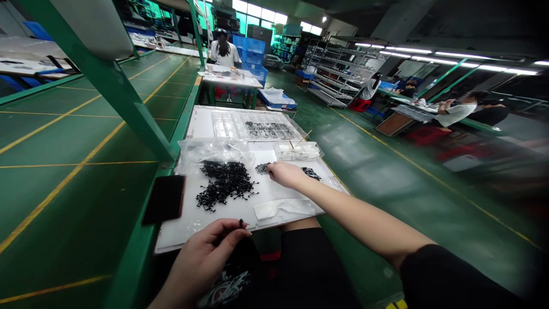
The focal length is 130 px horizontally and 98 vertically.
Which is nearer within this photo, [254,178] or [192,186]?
[192,186]

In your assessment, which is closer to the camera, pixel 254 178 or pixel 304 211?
pixel 304 211

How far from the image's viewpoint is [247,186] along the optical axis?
0.447 metres

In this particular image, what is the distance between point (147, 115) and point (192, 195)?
0.980ft

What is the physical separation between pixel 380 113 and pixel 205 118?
502.1cm

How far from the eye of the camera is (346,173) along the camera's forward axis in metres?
1.839

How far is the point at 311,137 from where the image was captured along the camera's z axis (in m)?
2.305

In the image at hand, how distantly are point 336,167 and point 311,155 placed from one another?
1.450 metres

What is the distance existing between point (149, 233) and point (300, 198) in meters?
0.413

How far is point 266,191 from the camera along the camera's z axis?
0.447m

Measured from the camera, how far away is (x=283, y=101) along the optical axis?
1.600 meters

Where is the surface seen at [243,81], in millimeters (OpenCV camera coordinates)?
(-317, -1054, 1457)

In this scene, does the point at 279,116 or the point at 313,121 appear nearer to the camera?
the point at 279,116

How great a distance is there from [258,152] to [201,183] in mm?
279

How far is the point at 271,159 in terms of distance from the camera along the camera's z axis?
59.5 cm

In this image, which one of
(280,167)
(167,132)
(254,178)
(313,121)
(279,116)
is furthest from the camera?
(313,121)

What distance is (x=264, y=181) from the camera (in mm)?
479

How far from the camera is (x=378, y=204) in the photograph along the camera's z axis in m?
1.571

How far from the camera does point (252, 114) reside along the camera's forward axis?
0.873 m

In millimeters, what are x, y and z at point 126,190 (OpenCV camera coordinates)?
(-508, 169, 462)

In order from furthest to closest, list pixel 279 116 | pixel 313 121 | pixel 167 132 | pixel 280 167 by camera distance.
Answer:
pixel 313 121 → pixel 279 116 → pixel 167 132 → pixel 280 167

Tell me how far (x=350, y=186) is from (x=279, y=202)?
155.1 centimetres

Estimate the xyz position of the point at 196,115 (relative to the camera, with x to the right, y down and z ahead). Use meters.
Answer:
(-0.431, -0.291, 0.752)
